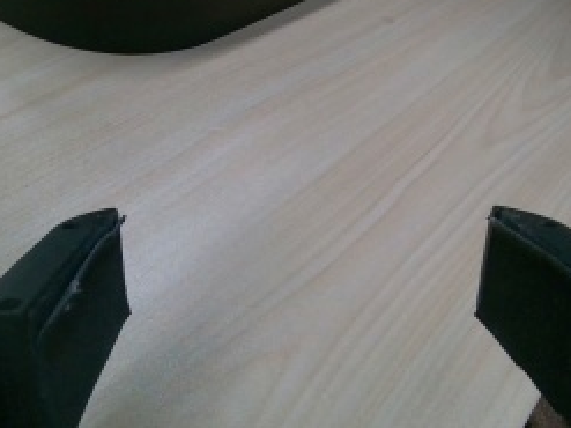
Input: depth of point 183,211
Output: 0.168 meters
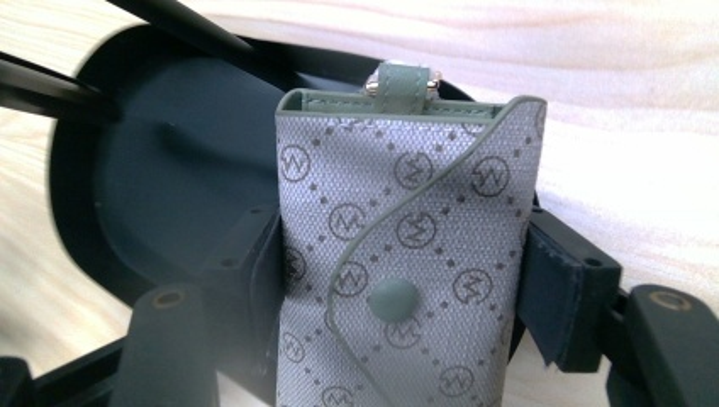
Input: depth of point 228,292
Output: 0.066 meters
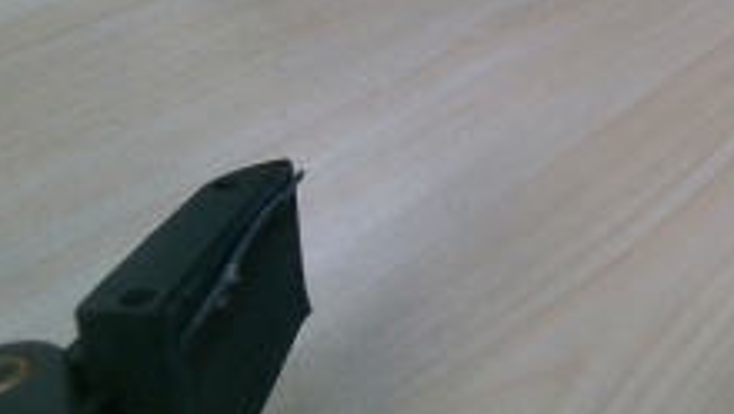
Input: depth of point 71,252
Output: 0.144 meters
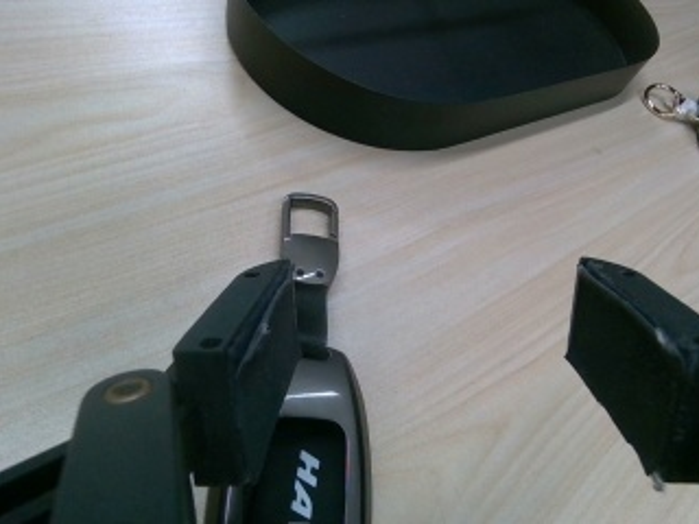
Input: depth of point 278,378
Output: 0.090 meters
